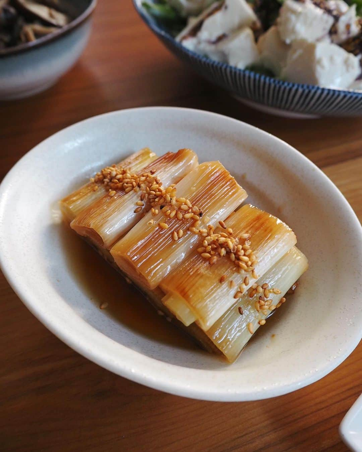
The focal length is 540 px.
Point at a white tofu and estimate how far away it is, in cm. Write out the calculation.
Position in the image: (321, 65)
Edges: (287, 59), (360, 70)
Span in the image = sqrt((360 - 287)^2 + (70 - 59)^2) = 74 px
Actual span: about 3.7 cm
Depth = focal length * actual span / span in the image = 540 * 3.7 / 74 = 27.0 cm
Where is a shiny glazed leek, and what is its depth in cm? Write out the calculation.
Position in the image: (159, 244)
Edges: (128, 274), (230, 175)
Span in the image = sqrt((230 - 128)^2 + (274 - 175)^2) = 142 px
Actual span: about 5.3 cm
Depth = focal length * actual span / span in the image = 540 * 5.3 / 142 = 20.2 cm
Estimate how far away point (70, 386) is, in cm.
19.4
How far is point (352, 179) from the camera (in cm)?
26.6
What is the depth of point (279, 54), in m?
0.285
